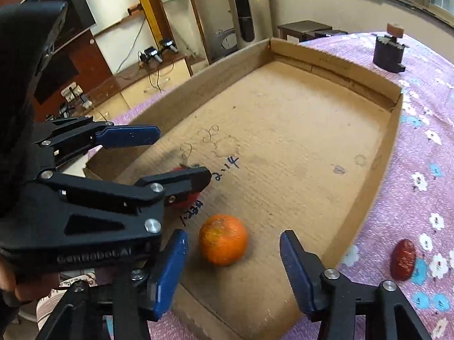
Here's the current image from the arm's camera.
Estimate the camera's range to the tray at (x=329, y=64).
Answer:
228 millimetres.
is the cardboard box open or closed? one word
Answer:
Open
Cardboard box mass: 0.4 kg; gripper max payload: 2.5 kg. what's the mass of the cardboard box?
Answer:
The cardboard box has a mass of 0.4 kg.
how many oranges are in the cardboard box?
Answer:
Just one
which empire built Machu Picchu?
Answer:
The Inca Empire
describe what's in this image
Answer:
A black robotic gripper with blue fingertips reaches toward a small orange fruit in a shallow cardboard box, on a table with a purple floral cloth.
